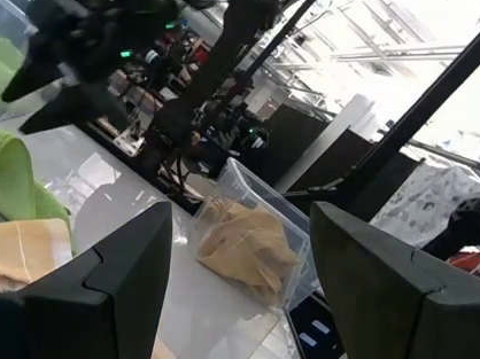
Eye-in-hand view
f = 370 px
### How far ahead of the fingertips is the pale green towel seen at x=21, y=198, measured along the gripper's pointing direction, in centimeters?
25.5 centimeters

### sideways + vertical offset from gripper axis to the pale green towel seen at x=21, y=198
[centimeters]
21.2 centimeters to the left; 12.2 centimeters down

